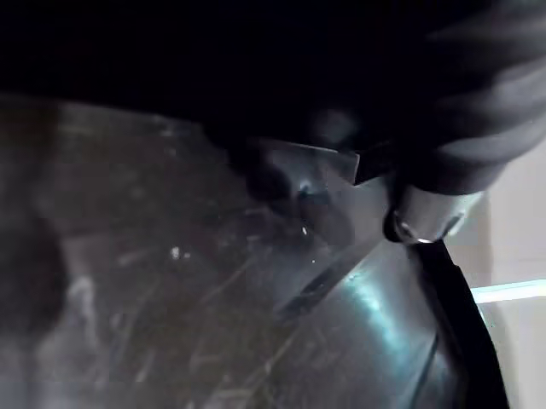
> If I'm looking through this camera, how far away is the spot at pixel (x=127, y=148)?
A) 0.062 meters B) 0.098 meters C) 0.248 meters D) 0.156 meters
A) 0.062 meters
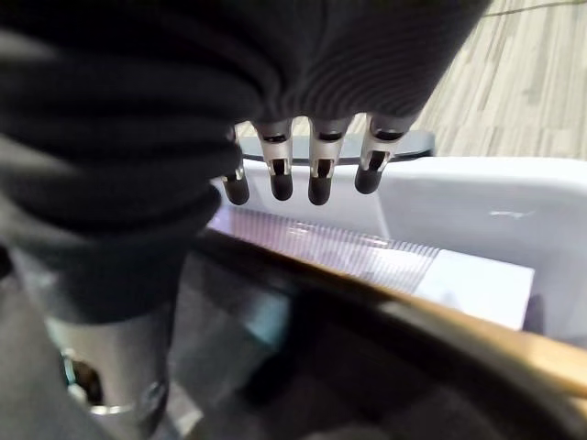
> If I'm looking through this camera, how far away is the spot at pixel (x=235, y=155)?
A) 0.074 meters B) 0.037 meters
A) 0.074 meters
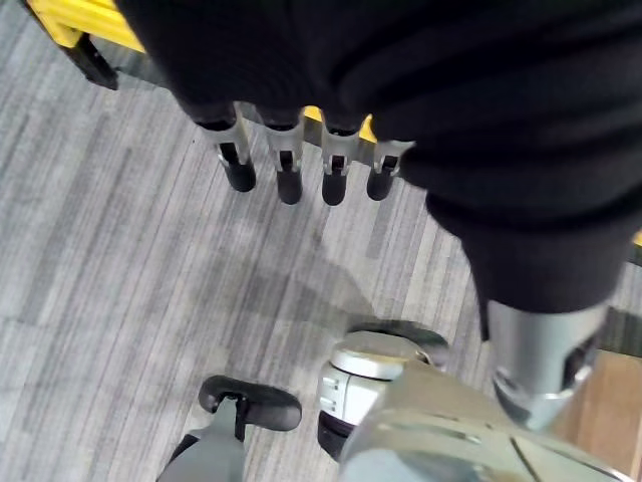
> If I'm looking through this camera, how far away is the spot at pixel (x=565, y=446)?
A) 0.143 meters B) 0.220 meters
A) 0.143 meters
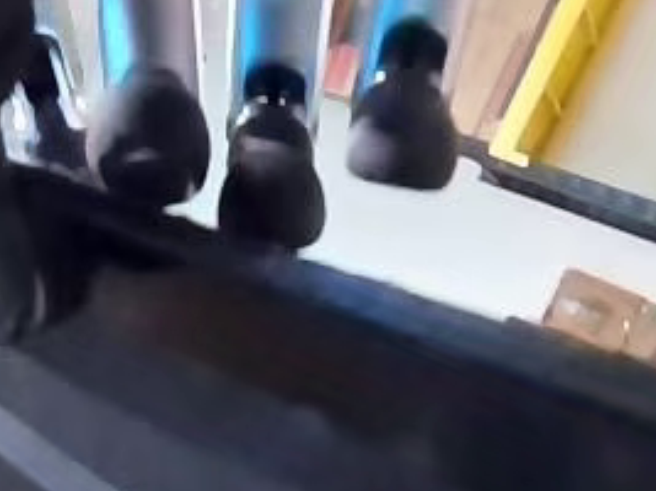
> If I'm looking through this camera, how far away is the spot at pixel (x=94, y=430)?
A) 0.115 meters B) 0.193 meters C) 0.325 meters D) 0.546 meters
A) 0.115 meters
